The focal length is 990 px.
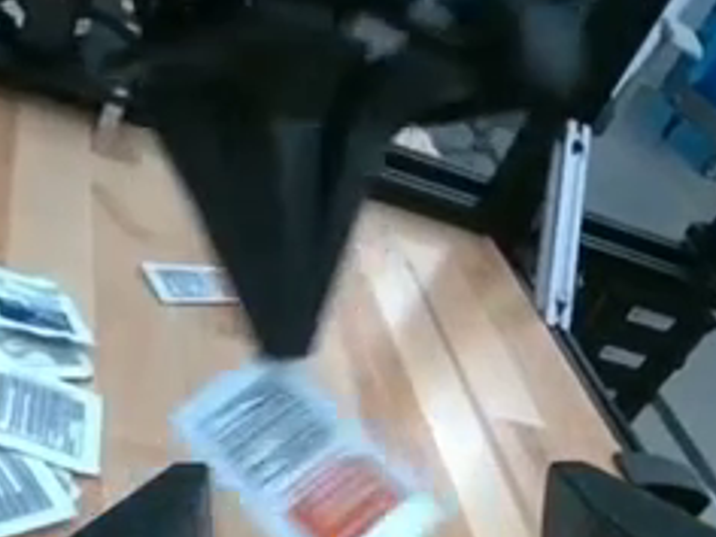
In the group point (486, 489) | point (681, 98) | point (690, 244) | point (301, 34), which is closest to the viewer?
point (301, 34)

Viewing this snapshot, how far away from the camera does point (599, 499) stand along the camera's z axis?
0.094m

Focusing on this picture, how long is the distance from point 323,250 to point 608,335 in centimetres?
63.3

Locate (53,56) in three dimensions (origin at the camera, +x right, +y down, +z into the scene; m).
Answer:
(-0.191, -0.132, 0.613)

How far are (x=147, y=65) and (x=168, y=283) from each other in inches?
11.60

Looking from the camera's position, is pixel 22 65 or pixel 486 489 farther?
pixel 22 65

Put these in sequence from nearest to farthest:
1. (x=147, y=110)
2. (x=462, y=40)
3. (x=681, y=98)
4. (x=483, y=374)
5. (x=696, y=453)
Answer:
(x=147, y=110), (x=462, y=40), (x=483, y=374), (x=696, y=453), (x=681, y=98)

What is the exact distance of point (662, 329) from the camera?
0.842 m

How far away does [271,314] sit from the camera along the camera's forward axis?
0.758 feet

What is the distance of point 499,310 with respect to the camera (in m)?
0.665

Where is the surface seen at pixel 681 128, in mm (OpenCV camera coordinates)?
(1488, -638, 4714)

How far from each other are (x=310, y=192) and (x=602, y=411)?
0.428 m

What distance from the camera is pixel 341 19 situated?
0.714ft

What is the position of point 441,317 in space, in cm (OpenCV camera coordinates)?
(5.1, 3.1, 61.8)

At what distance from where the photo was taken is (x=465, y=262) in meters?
0.704

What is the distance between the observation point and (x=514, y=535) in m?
0.464

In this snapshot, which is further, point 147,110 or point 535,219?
point 535,219

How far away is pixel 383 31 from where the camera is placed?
0.760 ft

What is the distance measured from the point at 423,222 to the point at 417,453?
10.82 inches

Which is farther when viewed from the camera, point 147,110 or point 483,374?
point 483,374

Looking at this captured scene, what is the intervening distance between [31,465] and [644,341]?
0.606 m

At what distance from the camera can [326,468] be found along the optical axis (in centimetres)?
22.2
